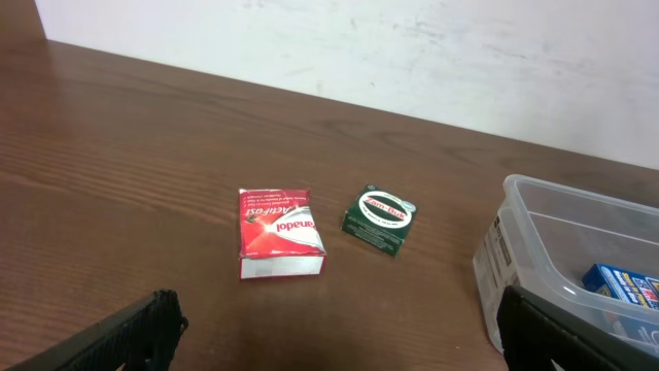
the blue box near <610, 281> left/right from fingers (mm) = right 256
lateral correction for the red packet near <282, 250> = left
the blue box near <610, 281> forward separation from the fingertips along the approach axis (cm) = 16.4
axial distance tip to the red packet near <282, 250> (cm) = 14.6
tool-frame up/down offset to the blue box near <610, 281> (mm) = down 140
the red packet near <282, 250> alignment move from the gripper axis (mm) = left 39, down 92
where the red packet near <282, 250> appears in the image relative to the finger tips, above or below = above
